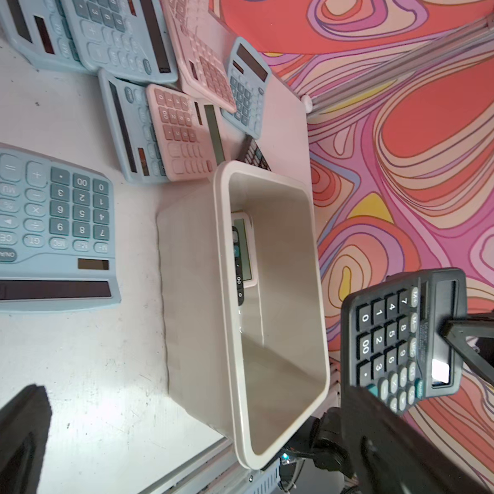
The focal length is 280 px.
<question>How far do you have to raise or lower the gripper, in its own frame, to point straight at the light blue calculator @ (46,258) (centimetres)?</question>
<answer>4.1 cm down</answer>
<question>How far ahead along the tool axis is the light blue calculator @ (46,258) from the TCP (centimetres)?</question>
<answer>16.7 cm</answer>
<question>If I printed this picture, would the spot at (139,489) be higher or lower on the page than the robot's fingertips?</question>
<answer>lower</answer>
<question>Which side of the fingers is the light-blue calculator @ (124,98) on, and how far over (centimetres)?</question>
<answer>10.4 cm left</answer>
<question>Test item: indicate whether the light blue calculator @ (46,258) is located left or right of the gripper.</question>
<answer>left</answer>
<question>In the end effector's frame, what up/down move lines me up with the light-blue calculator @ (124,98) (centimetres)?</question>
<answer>8.3 cm up</answer>
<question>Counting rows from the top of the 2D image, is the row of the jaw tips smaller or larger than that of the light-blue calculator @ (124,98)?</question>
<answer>larger</answer>
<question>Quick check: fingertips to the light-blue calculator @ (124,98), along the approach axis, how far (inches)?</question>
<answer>12.4 in</answer>
